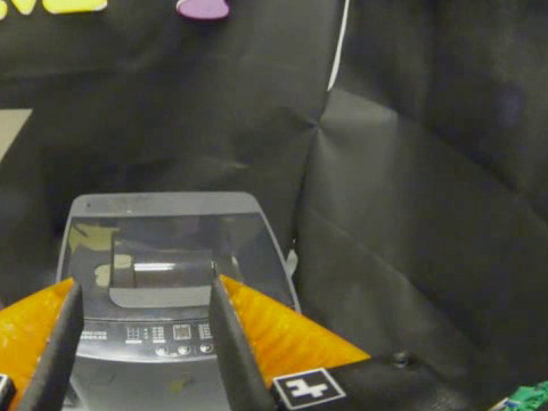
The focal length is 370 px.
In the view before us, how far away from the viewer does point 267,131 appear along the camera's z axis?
1031 millimetres

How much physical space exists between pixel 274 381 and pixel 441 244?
788mm

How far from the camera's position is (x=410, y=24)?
2.288ft

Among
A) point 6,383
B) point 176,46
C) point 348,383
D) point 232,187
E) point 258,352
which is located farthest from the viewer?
point 232,187

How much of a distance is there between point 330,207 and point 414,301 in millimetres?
380

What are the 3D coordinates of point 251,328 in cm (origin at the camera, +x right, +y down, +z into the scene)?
(-0.5, 4.9, 12.4)

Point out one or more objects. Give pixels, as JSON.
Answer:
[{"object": "grey top-loading washing machine", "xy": [162, 296]}]

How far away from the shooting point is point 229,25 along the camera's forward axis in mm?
786

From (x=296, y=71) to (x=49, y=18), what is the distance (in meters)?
0.633

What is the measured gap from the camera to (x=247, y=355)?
0.106 m

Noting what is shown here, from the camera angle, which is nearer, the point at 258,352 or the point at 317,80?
the point at 258,352

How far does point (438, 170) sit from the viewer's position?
0.757 metres

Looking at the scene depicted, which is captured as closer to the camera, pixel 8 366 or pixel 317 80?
pixel 8 366

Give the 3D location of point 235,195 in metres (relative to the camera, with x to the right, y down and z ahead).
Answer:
(-0.073, -0.022, 0.713)

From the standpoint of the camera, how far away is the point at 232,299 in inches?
5.69

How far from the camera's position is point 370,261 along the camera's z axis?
94.7cm

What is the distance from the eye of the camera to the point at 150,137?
924 mm

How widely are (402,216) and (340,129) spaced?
31.3cm
